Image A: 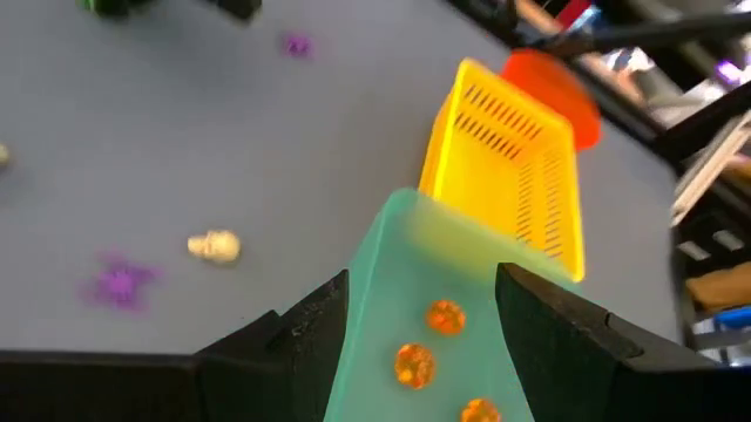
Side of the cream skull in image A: left.
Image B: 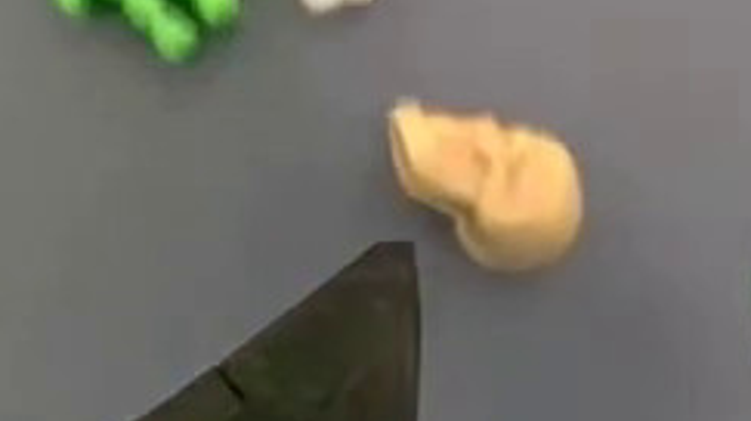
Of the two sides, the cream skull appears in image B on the right.
